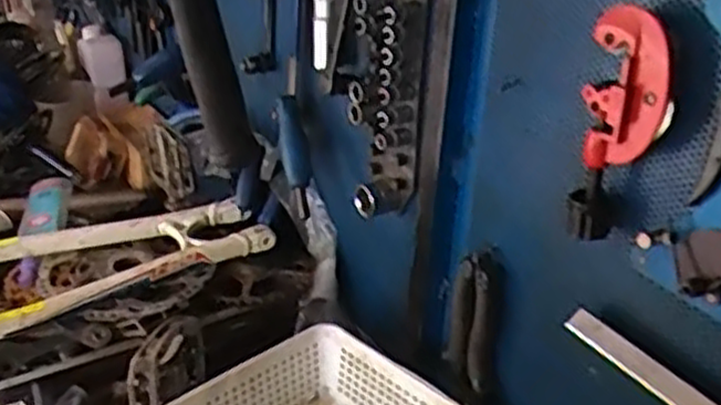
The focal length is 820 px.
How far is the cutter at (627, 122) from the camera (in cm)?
50.8
